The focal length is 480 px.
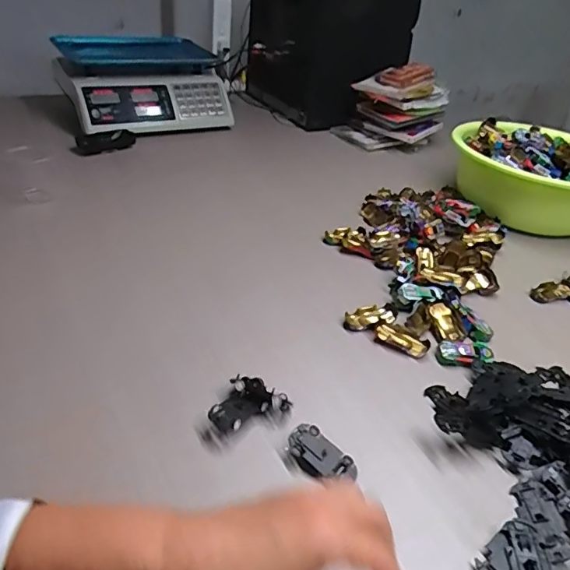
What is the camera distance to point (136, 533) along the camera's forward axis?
25.3 cm

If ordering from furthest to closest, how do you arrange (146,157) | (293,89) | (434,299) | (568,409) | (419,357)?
(293,89) → (146,157) → (434,299) → (419,357) → (568,409)

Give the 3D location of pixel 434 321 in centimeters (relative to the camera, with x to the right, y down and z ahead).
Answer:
(18.4, 4.5, 59.2)

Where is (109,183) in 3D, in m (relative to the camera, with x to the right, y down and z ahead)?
(-0.353, -0.205, 0.967)

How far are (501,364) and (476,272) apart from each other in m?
0.174

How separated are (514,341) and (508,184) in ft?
1.069

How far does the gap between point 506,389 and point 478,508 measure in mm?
122

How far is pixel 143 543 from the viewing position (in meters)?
0.248

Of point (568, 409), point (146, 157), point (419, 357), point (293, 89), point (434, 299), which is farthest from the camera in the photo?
point (293, 89)

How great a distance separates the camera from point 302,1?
1.075 meters

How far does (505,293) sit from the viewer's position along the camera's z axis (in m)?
0.676

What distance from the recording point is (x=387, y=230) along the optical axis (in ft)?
2.441

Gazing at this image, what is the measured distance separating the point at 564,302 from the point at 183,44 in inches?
40.66

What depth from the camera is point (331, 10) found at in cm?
107.4

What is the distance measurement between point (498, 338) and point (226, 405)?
34.7 cm

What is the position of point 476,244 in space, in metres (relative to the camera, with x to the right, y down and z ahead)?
(0.306, -0.064, 0.768)

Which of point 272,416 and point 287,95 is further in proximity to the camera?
point 287,95

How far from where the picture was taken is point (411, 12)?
111.4 centimetres

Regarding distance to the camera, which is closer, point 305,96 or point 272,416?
point 272,416

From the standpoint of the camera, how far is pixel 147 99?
1020mm

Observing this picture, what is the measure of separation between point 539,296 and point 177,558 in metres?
0.606

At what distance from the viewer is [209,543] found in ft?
0.815

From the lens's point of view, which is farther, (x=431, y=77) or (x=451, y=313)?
(x=431, y=77)
